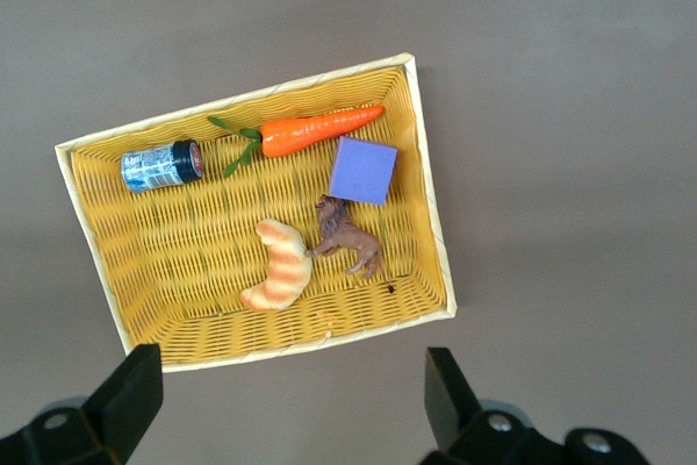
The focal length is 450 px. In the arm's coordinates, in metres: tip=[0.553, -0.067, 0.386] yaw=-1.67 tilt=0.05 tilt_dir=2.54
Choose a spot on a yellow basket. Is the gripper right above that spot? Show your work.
Yellow basket: at (86, 209)
Where the gripper would land: (323, 196)
Error right in the picture: about -0.262 m
Error up in the picture: about -0.007 m
Picture right, in the arm's axes = (cos(yaw), sin(yaw)) = (cos(-1.67), sin(-1.67)) = (-0.099, -0.995)
Picture up, in the arm's axes = (-sin(yaw), cos(yaw)) = (0.995, -0.099)
Move = error right * picture right + error up * picture up = -0.262 * (-0.099, -0.995) + (-0.007) * (0.995, -0.099) = (0.019, 0.261) m
New position = tip + move = (0.553, -0.067) + (0.019, 0.261) = (0.572, 0.194) m
Distance to move = sqrt(0.019^2 + 0.261^2) = 0.262 m
Lined up (within 0.02 m)? 0.262 >= 0.02, so no
